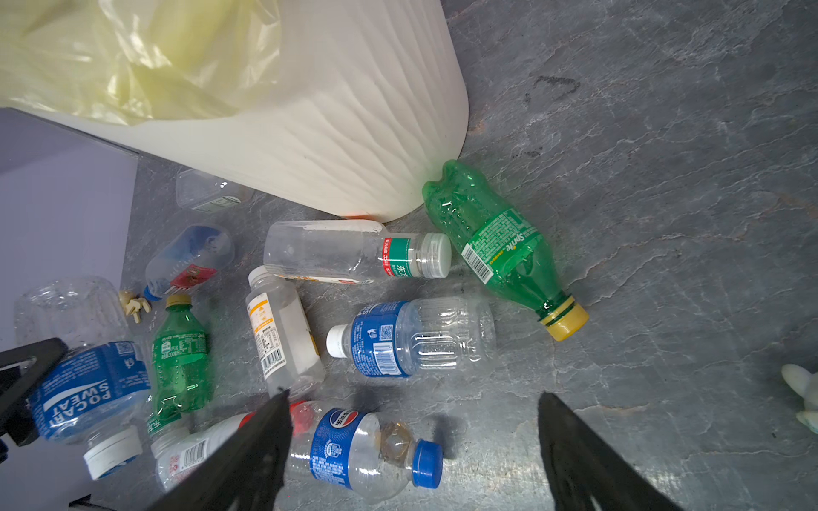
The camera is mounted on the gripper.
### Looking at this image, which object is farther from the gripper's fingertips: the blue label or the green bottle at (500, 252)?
the blue label

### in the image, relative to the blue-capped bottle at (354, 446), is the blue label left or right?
left

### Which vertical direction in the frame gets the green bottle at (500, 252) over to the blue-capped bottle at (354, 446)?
down

